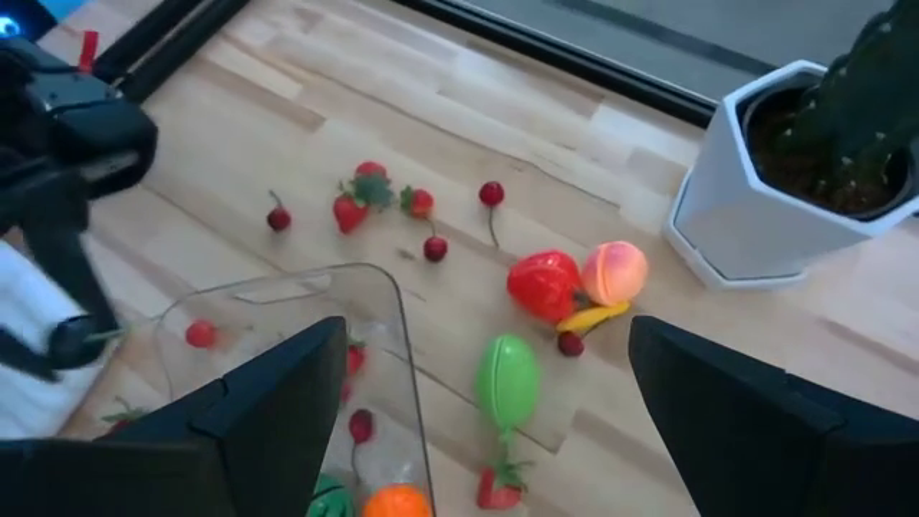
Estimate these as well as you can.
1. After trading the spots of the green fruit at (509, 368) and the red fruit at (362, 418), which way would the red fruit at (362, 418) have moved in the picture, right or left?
right
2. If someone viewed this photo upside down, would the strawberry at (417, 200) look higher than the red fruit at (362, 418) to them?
no
